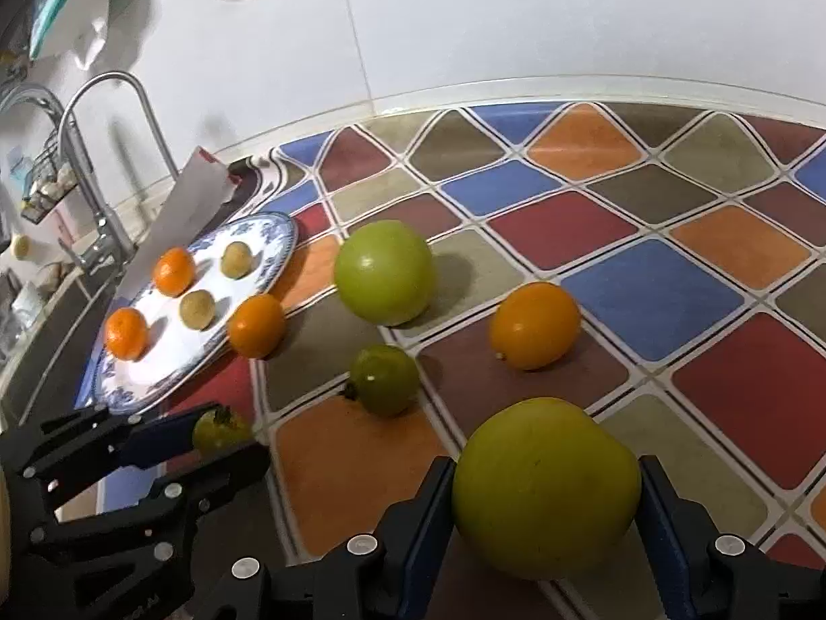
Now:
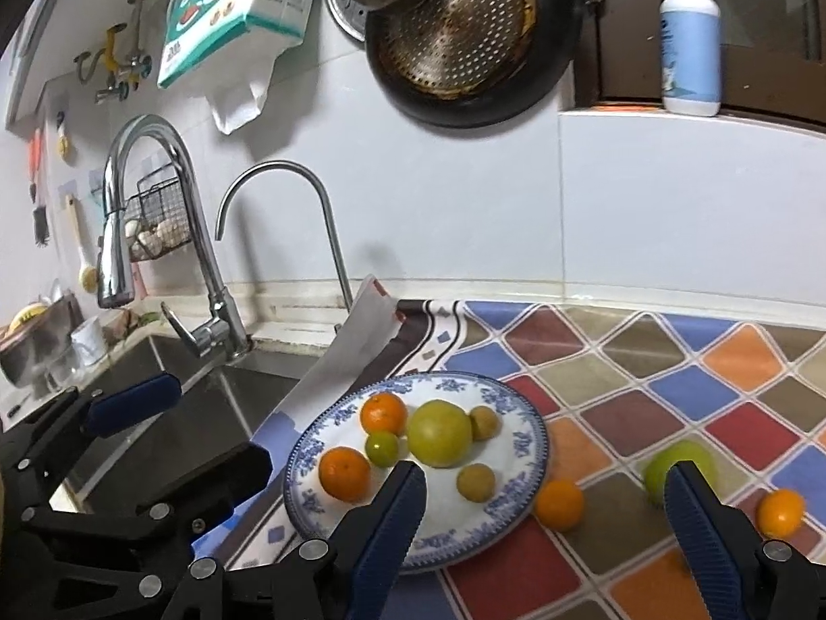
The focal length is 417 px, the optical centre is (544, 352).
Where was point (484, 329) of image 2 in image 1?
[300, 169]
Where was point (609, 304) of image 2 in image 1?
[416, 110]
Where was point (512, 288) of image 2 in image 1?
[326, 119]
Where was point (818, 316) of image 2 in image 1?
[693, 93]
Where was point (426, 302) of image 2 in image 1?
[249, 158]
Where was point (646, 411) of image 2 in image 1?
[427, 214]
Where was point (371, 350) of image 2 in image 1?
[202, 218]
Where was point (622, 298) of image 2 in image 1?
[433, 101]
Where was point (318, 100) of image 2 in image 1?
[152, 11]
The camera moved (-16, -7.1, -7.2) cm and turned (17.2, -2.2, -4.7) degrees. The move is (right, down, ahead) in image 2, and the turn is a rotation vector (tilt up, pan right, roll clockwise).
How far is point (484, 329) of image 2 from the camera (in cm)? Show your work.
In image 1: (300, 169)
Lens distortion: too large to triangulate
Estimated depth ~ 47.5 cm
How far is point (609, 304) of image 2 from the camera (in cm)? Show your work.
In image 1: (416, 110)
Lens distortion: too large to triangulate
Estimated depth ~ 44.4 cm
